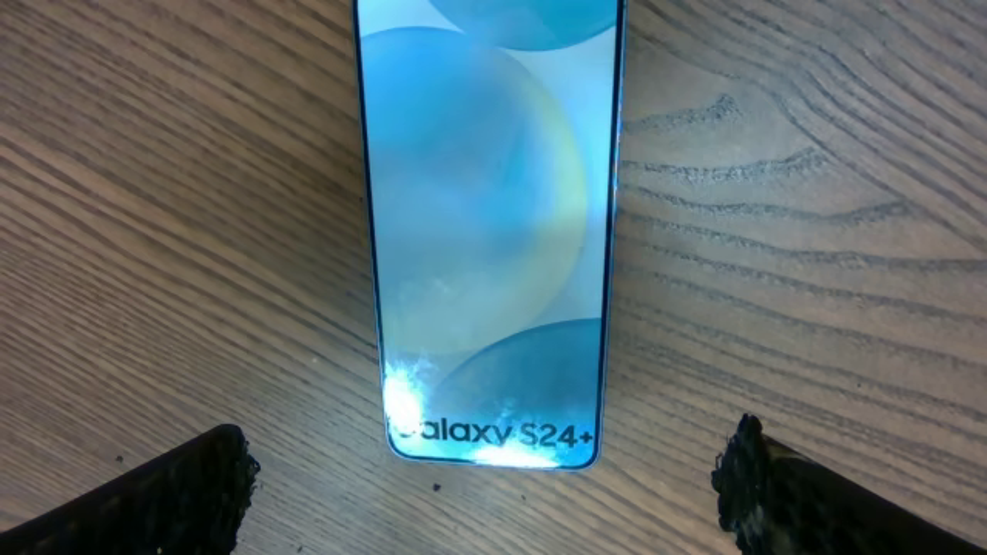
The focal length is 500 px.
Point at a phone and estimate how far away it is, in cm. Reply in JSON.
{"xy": [491, 74], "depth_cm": 14.0}
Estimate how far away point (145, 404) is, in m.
0.20
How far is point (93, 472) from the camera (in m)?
0.21
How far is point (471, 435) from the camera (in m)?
0.18
